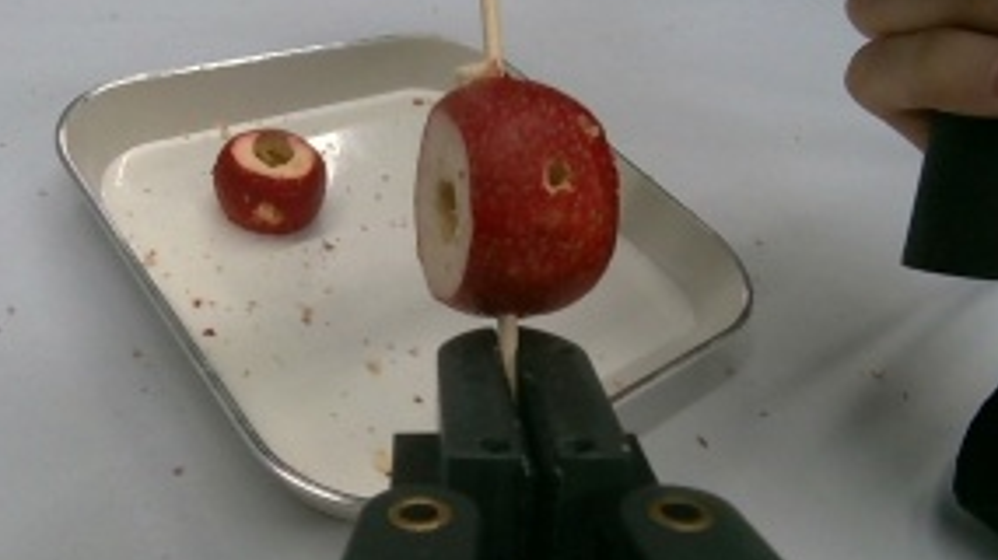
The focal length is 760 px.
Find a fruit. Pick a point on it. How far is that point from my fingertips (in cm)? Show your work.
Where the fingertips would meet: at (492, 400), depth ~ 11.4 cm
Fruit: at (271, 176), depth ~ 19.3 cm
Ahead = object depth - fingertip depth = 19.3 - 11.4 = 7.9 cm
Right of the fingertips ~ -4.9 cm
Down from the fingertips ~ -5.1 cm
Distance = sqrt(ahead**2 + right**2 + down**2) = sqrt(7.9**2 + (-4.9)**2 + (-5.1)**2) = 10.6 cm
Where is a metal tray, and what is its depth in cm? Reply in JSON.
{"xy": [306, 320], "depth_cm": 18.6}
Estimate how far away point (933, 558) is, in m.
0.183
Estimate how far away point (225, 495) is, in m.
0.155
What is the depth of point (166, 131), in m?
0.220
